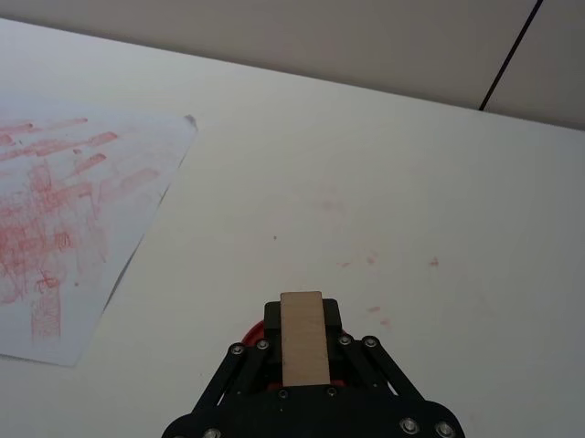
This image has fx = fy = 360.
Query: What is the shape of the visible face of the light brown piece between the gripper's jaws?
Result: A long rectangle.
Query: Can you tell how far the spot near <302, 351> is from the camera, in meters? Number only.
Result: 0.137
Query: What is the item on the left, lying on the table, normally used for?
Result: It is a sheet of paper, which is normally used for writing, drawing or printing.
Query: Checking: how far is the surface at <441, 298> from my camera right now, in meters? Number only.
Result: 0.218
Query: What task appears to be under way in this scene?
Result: The gripper appears to be holding a wooden piece for making or wiping red marks on the white surfaces.
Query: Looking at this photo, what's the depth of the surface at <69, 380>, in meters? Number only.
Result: 0.164
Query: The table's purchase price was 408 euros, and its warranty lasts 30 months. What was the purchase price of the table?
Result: The purchase price of the table was 408 euros.
